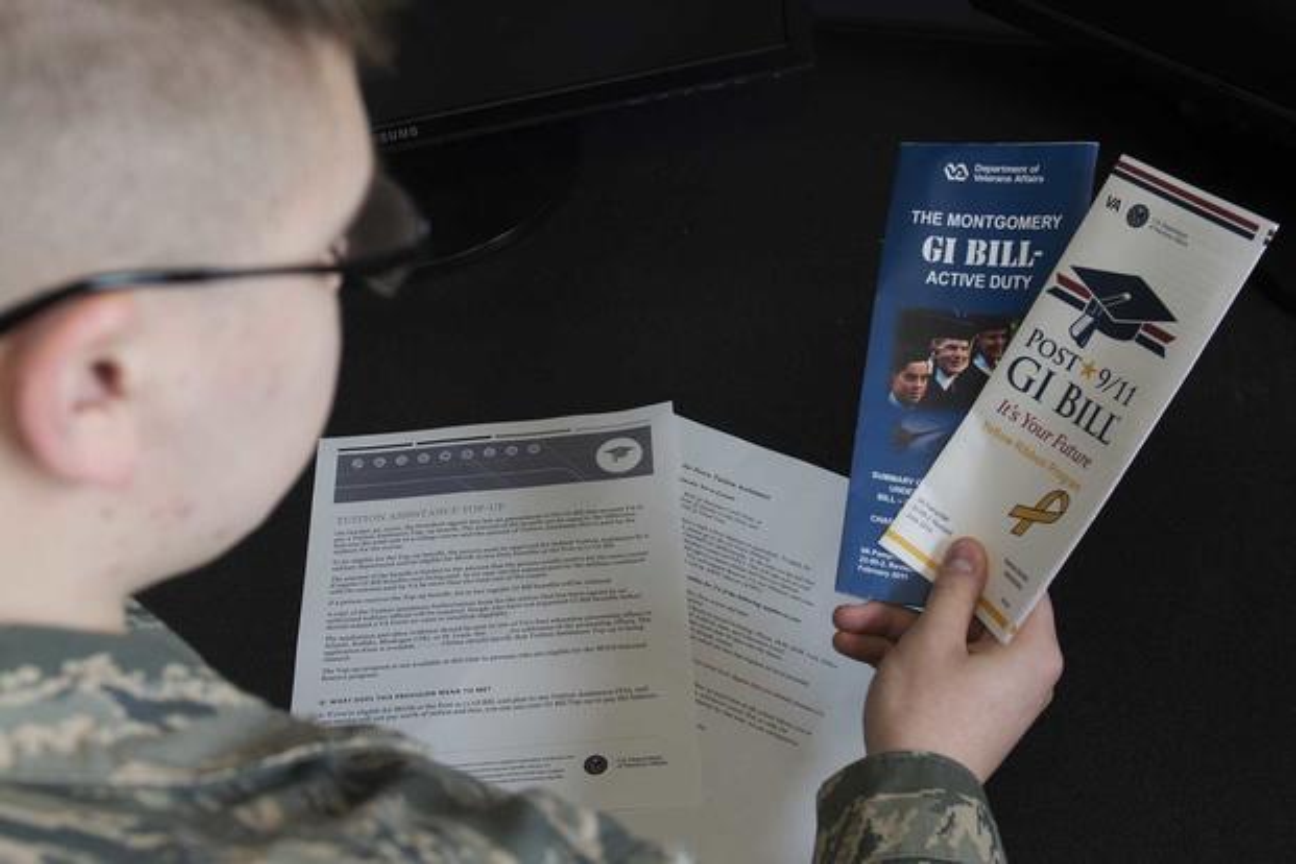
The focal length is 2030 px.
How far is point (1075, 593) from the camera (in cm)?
92.4
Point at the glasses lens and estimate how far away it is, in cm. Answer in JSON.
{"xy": [385, 238], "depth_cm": 76.2}
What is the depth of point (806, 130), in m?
1.109
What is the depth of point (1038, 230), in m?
0.898
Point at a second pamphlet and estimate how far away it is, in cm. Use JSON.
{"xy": [946, 318], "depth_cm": 90.8}
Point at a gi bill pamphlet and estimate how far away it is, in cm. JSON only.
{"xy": [1082, 382], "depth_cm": 86.6}
